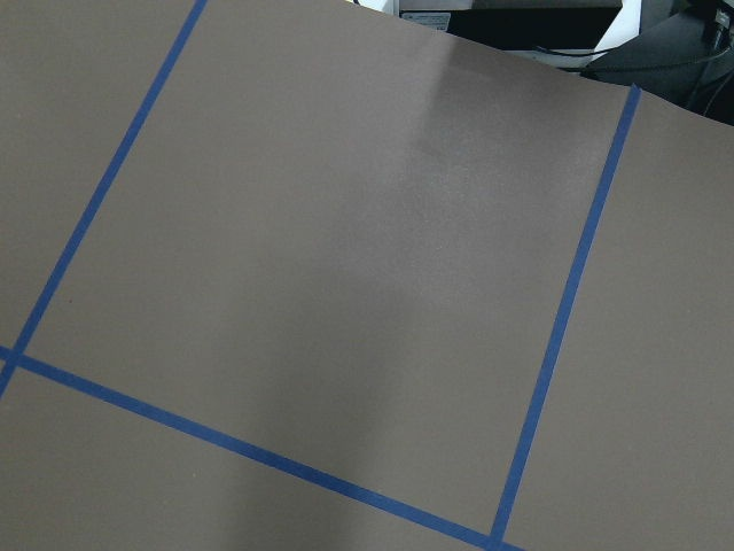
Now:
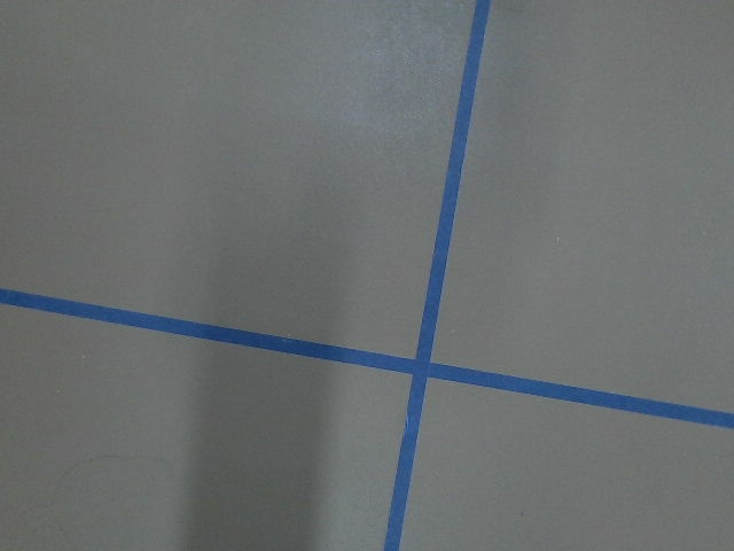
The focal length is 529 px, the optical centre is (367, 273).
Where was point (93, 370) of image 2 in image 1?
[199, 489]
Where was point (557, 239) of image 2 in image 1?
[630, 448]
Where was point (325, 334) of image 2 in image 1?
[411, 497]
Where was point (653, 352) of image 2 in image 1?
out of view
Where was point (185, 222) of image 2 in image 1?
[306, 370]
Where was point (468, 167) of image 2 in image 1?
[559, 368]
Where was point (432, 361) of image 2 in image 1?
[504, 540]
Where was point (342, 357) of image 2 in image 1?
[423, 522]
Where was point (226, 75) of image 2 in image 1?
[364, 250]
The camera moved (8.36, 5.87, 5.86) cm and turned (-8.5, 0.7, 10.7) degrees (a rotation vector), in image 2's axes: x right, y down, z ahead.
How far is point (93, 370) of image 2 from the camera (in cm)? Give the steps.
Same point in image 1: (199, 489)
Lens distortion: small
Without the rotation = (199, 489) rotated by (8.5, -0.7, -10.7) degrees = (235, 429)
Disparity in x = 235 − 93 = 142 px
Pixels from centre = 235 − 367 = -132 px
Depth = (focal length × move right − pixels from centre × move ahead) ÷ disparity = (529 × 8.36 − (-132) × 5.86) ÷ 142 = (4422.44 − (-773.52)) ÷ 142 = 5195.96 ÷ 142 = 36.6 cm
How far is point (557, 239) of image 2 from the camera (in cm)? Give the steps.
Same point in image 1: (630, 448)
Lens distortion: small
Without the rotation = (630, 448) rotated by (8.5, -0.7, -10.7) degrees = (634, 315)
Disparity in x = 634 − 557 = 77 px
Pixels from centre = 634 − 367 = 267 px
Depth = (focal length × move right − pixels from centre × move ahead) ÷ disparity = (529 × 8.36 − 267 × 5.86) ÷ 77 = (4422.44 − 1564.62) ÷ 77 = 2857.82 ÷ 77 = 37.1 cm
